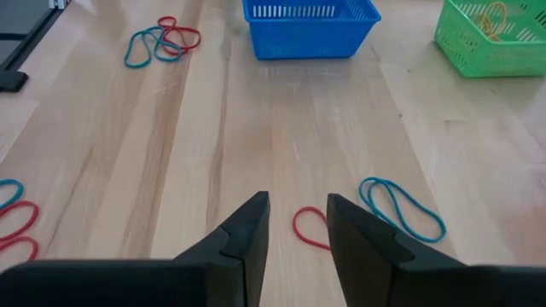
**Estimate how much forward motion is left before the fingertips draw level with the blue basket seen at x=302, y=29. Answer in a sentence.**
To be level with the blue basket seen at x=302, y=29, the gripper must still advance 23.7 cm.

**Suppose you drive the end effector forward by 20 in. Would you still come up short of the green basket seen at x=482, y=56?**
Nope.

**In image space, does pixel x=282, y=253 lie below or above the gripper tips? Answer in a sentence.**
In the 2D image, pixel x=282, y=253 is below the gripper tips.

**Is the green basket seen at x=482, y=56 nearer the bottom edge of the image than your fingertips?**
Nope.

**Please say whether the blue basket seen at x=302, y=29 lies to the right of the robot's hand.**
Yep.

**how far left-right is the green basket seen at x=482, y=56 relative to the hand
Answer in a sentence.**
Measured left/right from the fingertips, the green basket seen at x=482, y=56 sits 22.8 cm right.

